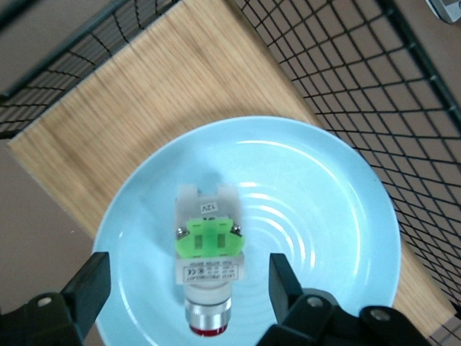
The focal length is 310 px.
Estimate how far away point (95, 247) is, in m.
0.165
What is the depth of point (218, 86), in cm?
19.0
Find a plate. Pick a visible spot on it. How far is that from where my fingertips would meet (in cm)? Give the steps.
Where the fingertips would meet: at (189, 274), depth: about 16.4 cm
Plate: at (317, 206), depth: about 19.4 cm
Forward = object depth - fingertip depth = 19.4 - 16.4 = 3.0 cm
Right of the fingertips: about 7.8 cm
Down from the fingertips: about -3.1 cm
Straight-line distance = sqrt(forward^2 + right^2 + down^2) = sqrt(3.0^2 + 7.8^2 + (-3.1)^2) = 8.9 cm
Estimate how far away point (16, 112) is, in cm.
16.4
